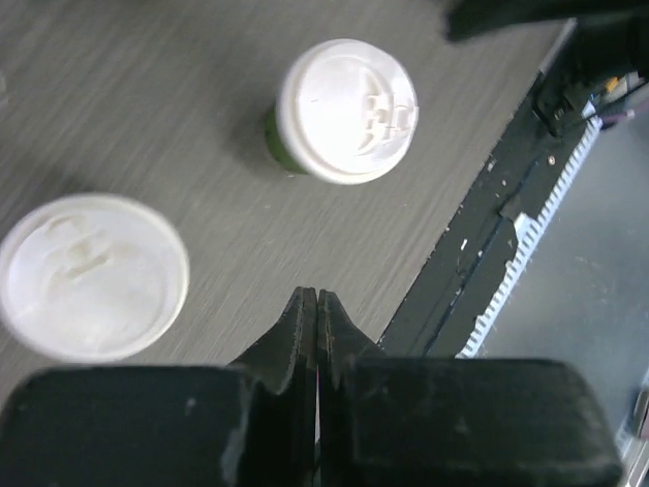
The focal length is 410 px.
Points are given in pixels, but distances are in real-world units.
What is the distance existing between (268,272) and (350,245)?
8.5 cm

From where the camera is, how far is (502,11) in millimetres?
146

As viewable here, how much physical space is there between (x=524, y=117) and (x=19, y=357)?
0.537m

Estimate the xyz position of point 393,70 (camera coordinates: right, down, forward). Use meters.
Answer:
(0.041, -0.104, 0.244)

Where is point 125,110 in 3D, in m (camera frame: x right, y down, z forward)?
(-0.150, -0.100, 0.303)

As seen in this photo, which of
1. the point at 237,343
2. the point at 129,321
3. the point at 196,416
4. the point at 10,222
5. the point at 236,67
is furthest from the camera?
the point at 237,343

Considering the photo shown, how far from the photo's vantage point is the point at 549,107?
1.547ft

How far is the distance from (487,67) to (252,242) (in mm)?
317

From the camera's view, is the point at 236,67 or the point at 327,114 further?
the point at 236,67

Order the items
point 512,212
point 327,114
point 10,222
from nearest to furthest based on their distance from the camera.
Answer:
point 327,114, point 10,222, point 512,212

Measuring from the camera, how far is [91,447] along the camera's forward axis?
30 millimetres

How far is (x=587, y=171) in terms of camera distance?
0.520m

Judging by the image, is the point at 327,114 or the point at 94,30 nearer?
the point at 327,114

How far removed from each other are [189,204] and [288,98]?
138 mm

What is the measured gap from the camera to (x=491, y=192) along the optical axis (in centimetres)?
45.9

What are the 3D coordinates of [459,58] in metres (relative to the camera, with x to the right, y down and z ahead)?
(0.141, -0.193, 0.422)

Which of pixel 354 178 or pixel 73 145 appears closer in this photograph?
pixel 354 178

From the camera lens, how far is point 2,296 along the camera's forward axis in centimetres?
18.9

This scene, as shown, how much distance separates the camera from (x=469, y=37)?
162mm

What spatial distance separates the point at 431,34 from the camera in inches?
15.96

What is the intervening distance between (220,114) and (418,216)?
0.218 meters

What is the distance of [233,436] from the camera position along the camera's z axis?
0.032 metres

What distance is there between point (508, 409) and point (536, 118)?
1.726 feet
